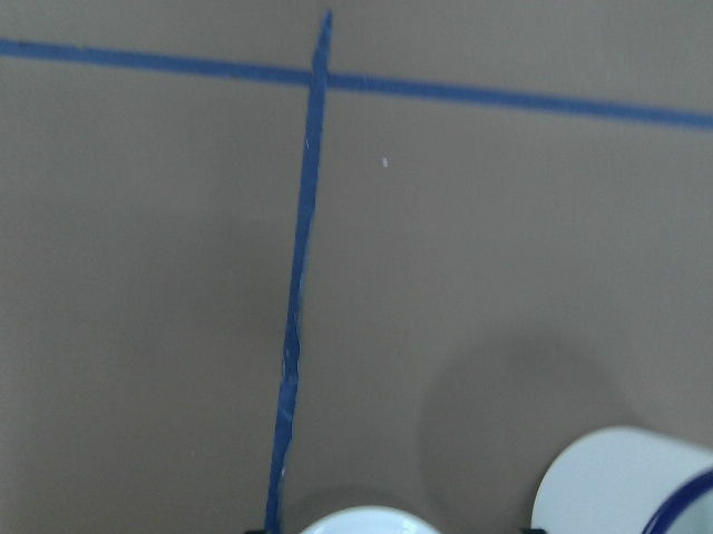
* **less depth (the point at x=709, y=481 vs the point at x=41, y=144):** The point at x=709, y=481.
* **the point at x=119, y=372 / the point at x=709, y=481 distance:** 25.8cm.
* **the point at x=594, y=277 range from camera:** 28.5cm.
* **Euclidean the point at x=549, y=484–the point at x=41, y=144:** 31.9cm.
* **the point at x=119, y=372 camera depth:** 26.6cm.
* **sensor-to-point at x=511, y=437 distance:** 27.2cm.
